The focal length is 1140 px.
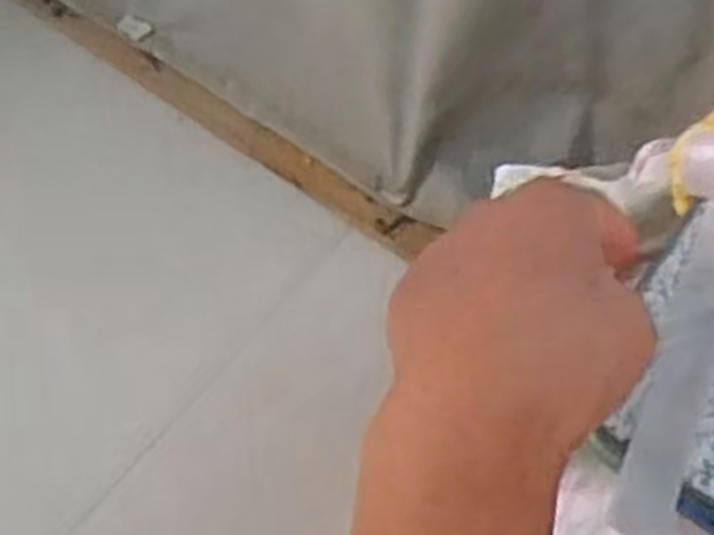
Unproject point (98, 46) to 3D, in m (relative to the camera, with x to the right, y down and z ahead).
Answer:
(-0.271, -0.232, 1.185)

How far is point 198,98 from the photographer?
1100mm

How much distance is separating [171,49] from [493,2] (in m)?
0.443

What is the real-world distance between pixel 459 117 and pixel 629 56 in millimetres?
162

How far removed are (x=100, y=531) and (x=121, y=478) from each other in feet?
0.141

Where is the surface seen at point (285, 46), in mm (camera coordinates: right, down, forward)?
(-64, -200, 1016)

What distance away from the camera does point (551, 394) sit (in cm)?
29.4

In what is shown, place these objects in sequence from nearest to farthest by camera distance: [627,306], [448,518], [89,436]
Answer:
[448,518]
[627,306]
[89,436]

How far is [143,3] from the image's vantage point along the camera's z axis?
1.136 metres

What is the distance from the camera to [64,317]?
98.4cm

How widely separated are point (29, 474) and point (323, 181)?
355 mm

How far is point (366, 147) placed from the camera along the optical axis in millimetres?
1009

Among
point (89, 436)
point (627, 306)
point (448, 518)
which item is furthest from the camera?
point (89, 436)

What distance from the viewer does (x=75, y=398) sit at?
0.952 m

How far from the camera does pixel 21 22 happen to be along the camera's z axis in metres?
1.329

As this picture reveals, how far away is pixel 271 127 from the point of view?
42.47 inches

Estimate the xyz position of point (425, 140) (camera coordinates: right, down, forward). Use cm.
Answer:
(5.8, -10.8, 95.6)

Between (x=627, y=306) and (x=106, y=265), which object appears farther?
(x=106, y=265)

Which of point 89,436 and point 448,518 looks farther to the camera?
point 89,436

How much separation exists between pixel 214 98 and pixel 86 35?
0.193 m

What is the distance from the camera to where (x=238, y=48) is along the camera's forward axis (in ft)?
3.533

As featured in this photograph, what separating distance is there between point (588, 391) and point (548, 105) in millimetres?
636
